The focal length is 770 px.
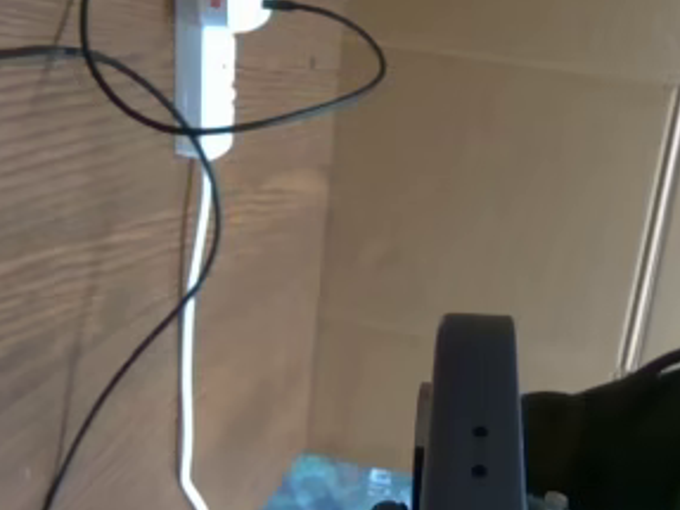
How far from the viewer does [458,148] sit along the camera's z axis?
98.4 centimetres

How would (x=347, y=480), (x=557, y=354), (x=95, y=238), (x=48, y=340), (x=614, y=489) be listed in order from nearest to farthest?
(x=614, y=489), (x=48, y=340), (x=95, y=238), (x=557, y=354), (x=347, y=480)

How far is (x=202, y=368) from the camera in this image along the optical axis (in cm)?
74.7

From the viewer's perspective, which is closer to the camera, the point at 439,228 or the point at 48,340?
the point at 48,340

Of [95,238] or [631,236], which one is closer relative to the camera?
[95,238]

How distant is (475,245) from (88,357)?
576 mm

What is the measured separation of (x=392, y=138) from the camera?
100.7 cm

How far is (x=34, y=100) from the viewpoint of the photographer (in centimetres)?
46.2

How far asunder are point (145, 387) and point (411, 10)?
0.579 meters

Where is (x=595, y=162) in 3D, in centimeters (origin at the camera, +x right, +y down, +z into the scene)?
(32.2, -11.6, 93.8)

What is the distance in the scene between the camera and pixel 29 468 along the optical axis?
1.672ft

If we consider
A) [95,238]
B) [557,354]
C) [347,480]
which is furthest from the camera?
[347,480]

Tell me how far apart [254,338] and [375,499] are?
398 mm

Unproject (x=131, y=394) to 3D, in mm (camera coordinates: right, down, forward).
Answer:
(-160, 109, 623)

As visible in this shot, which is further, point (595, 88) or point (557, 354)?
point (557, 354)

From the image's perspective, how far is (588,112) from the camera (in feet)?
3.045

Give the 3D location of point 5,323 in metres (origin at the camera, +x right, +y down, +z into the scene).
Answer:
(-0.189, 0.040, 0.466)

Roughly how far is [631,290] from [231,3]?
0.639 m

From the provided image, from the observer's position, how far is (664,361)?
0.246 meters

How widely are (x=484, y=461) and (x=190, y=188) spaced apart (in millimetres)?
599

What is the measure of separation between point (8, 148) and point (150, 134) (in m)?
0.150

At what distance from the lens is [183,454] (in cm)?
72.9

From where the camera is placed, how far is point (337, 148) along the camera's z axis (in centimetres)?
103.1
